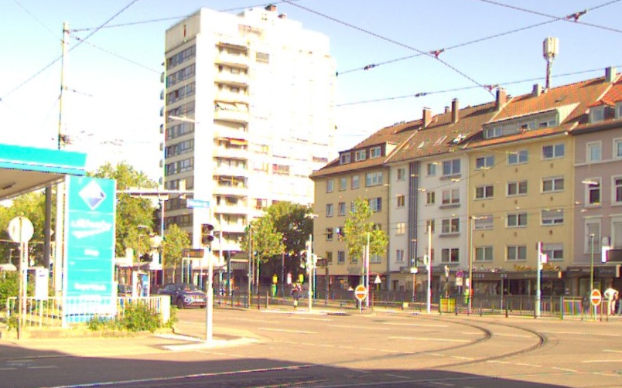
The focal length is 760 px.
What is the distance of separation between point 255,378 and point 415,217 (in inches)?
2810

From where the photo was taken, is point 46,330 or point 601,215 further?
point 601,215

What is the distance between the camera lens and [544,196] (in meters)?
69.6

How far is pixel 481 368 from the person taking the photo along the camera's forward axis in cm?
1256

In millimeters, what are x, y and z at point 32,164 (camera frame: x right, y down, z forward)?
(-8560, -922, 22692)

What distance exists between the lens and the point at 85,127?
29871 millimetres

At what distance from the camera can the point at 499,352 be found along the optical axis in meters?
15.4

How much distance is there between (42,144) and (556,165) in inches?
2141

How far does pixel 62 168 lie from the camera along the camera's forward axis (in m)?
23.6

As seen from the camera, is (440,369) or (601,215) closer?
(440,369)

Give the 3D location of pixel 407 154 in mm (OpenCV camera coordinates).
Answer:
(9497, -3688, 81615)

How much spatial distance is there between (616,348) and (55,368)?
38.6 feet

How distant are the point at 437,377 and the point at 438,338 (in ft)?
26.5

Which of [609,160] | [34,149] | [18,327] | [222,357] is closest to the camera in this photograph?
[222,357]

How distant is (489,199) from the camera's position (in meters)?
74.0

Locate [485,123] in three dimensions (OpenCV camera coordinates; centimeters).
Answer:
(1590, -613, 7579)

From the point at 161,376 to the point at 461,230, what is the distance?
67.9 m

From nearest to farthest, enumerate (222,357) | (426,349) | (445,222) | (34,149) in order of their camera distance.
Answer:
(222,357) < (426,349) < (34,149) < (445,222)

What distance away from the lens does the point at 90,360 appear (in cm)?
1234

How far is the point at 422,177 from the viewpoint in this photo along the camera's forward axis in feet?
264

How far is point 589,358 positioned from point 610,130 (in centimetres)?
5470

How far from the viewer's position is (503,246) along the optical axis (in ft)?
238

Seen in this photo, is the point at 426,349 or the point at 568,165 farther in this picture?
the point at 568,165
